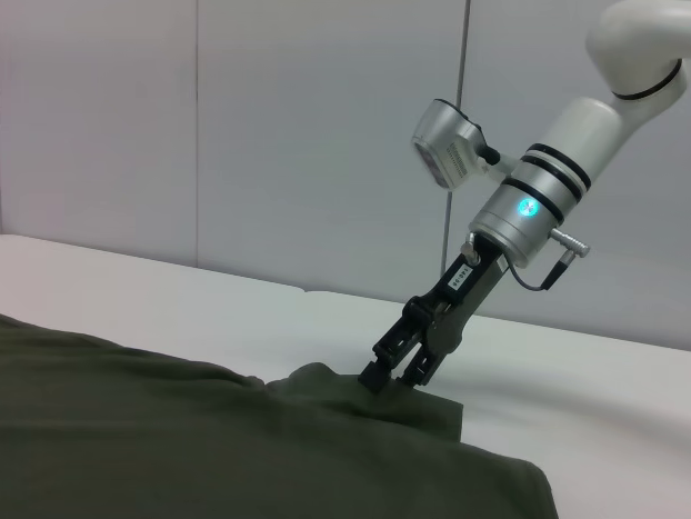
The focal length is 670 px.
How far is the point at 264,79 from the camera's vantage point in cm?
91.6

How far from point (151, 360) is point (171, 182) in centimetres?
43.2

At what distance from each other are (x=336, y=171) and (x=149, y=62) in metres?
0.32

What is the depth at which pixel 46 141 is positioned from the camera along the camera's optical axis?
1.07m

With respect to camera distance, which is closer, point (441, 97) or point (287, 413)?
point (287, 413)

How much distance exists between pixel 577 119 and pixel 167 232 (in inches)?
26.26

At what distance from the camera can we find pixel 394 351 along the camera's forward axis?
1.821ft

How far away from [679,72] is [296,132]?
51.3 centimetres

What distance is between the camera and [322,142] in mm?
903

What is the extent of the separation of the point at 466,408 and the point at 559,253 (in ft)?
1.00

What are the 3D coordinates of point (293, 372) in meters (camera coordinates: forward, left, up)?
(0.626, 0.048, -0.105)

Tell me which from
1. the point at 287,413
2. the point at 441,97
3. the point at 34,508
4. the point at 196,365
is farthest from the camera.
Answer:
the point at 441,97

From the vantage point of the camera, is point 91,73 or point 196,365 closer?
point 196,365

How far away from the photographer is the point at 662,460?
521 millimetres

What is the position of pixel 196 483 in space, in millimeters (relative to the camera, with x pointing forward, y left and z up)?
(443, 97, -147)

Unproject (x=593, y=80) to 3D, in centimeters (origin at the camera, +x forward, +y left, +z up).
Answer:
(77.0, -27.9, 20.1)

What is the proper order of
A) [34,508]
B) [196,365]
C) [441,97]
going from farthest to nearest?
1. [441,97]
2. [196,365]
3. [34,508]

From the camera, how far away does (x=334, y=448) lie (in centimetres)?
49.3

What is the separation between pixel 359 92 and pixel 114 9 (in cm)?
39.2

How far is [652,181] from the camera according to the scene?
769 millimetres

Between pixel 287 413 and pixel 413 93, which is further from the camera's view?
pixel 413 93

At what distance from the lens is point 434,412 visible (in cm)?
55.4

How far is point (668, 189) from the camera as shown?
0.77 meters
